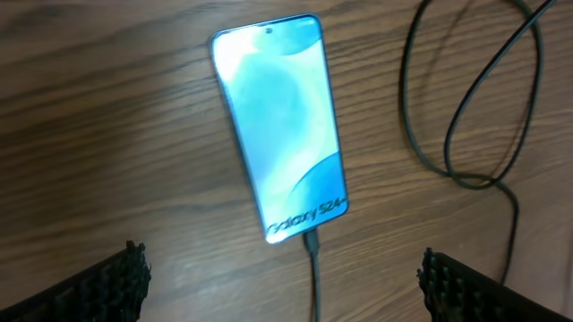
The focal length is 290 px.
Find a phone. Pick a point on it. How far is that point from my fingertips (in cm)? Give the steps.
Where the fingertips would meet: at (284, 264), depth ≈ 9.5 cm
Phone: at (269, 56), depth ≈ 18.9 cm
Ahead = object depth - fingertip depth = 18.9 - 9.5 = 9.4 cm
Right of the fingertips ≈ -1.0 cm
Down from the fingertips ≈ -10.2 cm
Straight-line distance = sqrt(ahead^2 + right^2 + down^2) = sqrt(9.4^2 + (-1.0)^2 + (-10.2)^2) = 13.9 cm
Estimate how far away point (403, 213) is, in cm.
28.8
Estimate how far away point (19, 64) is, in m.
0.151
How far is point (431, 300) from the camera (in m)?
0.091
